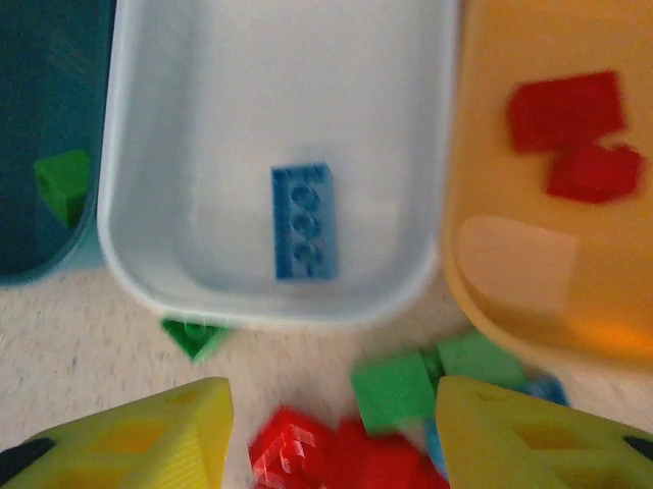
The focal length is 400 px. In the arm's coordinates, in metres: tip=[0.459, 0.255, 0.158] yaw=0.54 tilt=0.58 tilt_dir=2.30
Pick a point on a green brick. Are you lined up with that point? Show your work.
Green brick: at (62, 180)
Spot straight below the gripper: (362, 333)
Error right in the image: about -0.174 m
Error up in the image: about 0.091 m
Image right, in the arm's axes = (cos(yaw), sin(yaw)) = (cos(0.54), sin(0.54)) = (0.858, 0.514)
Image up, in the arm's axes = (-sin(yaw), cos(yaw)) = (-0.514, 0.858)
Move = error right * image right + error up * image up = -0.174 * (0.858, 0.514) + 0.091 * (-0.514, 0.858) = (-0.196, -0.011) m
Goal = tip + move = (0.459, 0.255) + (-0.196, -0.011) = (0.263, 0.244) m
Length of the move = sqrt((-0.196)^2 + (-0.011)^2) = 0.196 m
Lined up (within 0.02 m)? 0.196 >= 0.02, so no
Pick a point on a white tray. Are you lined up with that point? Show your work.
White tray: at (275, 102)
Spot straight below the gripper: (362, 333)
Error right in the image: about -0.051 m
Error up in the image: about 0.142 m
Image right, in the arm's axes = (cos(yaw), sin(yaw)) = (cos(0.54), sin(0.54)) = (0.858, 0.514)
Image up, in the arm's axes = (-sin(yaw), cos(yaw)) = (-0.514, 0.858)
Move = error right * image right + error up * image up = -0.051 * (0.858, 0.514) + 0.142 * (-0.514, 0.858) = (-0.117, 0.096) m
Goal = tip + move = (0.459, 0.255) + (-0.117, 0.096) = (0.342, 0.351) m
Length of the move = sqrt((-0.117)^2 + 0.096^2) = 0.151 m
Lined up (within 0.02 m)? 0.151 >= 0.02, so no
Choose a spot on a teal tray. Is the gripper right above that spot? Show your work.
Teal tray: at (41, 102)
Spot straight below the gripper: (362, 333)
Error right in the image: about -0.217 m
Error up in the image: about 0.156 m
Image right, in the arm's axes = (cos(yaw), sin(yaw)) = (cos(0.54), sin(0.54)) = (0.858, 0.514)
Image up, in the arm's axes = (-sin(yaw), cos(yaw)) = (-0.514, 0.858)
Move = error right * image right + error up * image up = -0.217 * (0.858, 0.514) + 0.156 * (-0.514, 0.858) = (-0.266, 0.022) m
Goal = tip + move = (0.459, 0.255) + (-0.266, 0.022) = (0.193, 0.277) m
Length of the move = sqrt((-0.266)^2 + 0.022^2) = 0.267 m
Lined up (within 0.02 m)? 0.267 >= 0.02, so no
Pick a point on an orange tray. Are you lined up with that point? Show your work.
Orange tray: at (551, 255)
Spot straight below the gripper: (362, 333)
Error right in the image: about 0.105 m
Error up in the image: about 0.042 m
Image right, in the arm's axes = (cos(yaw), sin(yaw)) = (cos(0.54), sin(0.54)) = (0.858, 0.514)
Image up, in the arm's axes = (-sin(yaw), cos(yaw)) = (-0.514, 0.858)
Move = error right * image right + error up * image up = 0.105 * (0.858, 0.514) + 0.042 * (-0.514, 0.858) = (0.069, 0.090) m
Goal = tip + move = (0.459, 0.255) + (0.069, 0.090) = (0.528, 0.345) m
Length of the move = sqrt(0.069^2 + 0.090^2) = 0.113 m
Lined up (within 0.02 m)? 0.113 >= 0.02, so no
